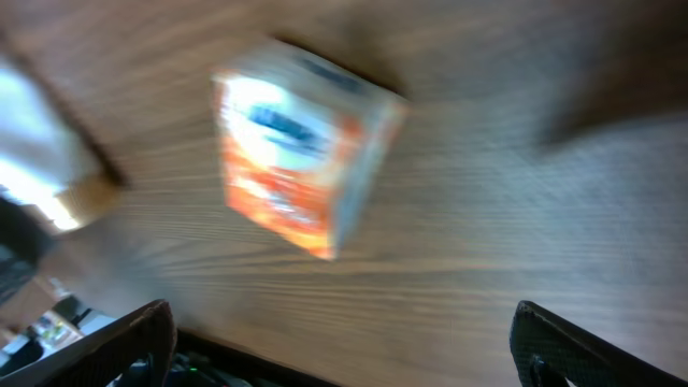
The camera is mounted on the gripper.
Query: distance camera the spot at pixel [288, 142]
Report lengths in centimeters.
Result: 10.4 centimeters from the camera.
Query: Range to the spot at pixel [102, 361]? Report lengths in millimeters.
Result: It's roughly 67 millimeters from the lens.
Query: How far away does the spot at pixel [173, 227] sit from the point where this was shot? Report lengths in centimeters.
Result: Looks like 26.5 centimeters.
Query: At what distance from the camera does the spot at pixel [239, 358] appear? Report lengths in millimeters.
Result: About 411 millimeters from the camera.
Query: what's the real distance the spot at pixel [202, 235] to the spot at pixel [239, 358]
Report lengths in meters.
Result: 0.230 meters or so.
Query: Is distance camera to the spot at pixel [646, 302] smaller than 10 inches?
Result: Yes
